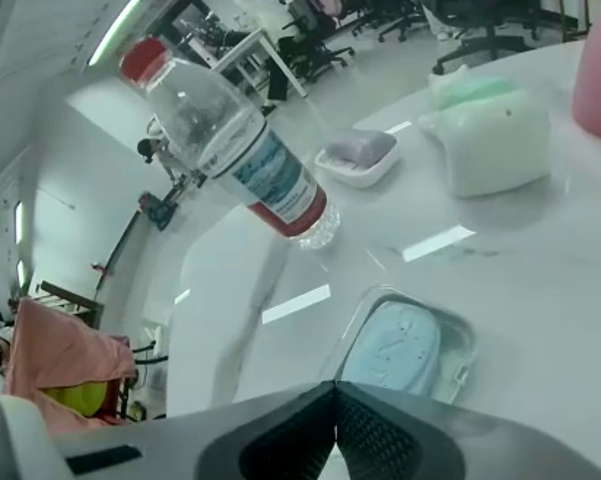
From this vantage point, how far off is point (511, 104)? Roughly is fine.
about 11 cm
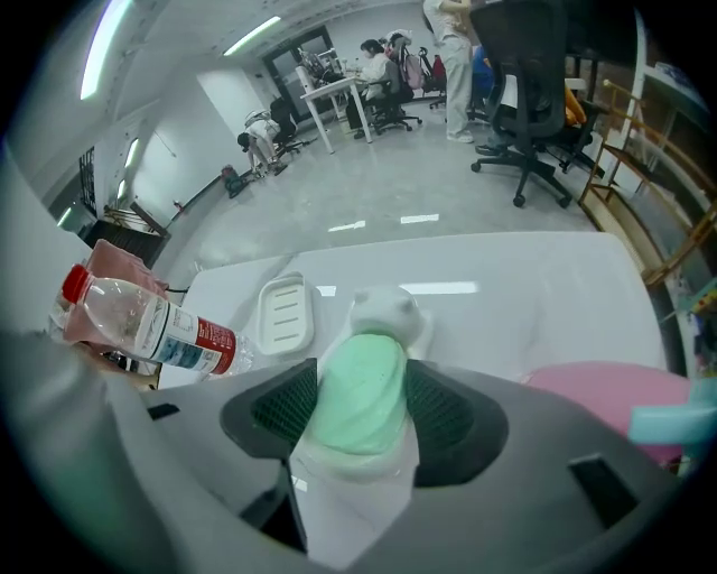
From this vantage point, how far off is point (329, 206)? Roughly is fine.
about 112 cm
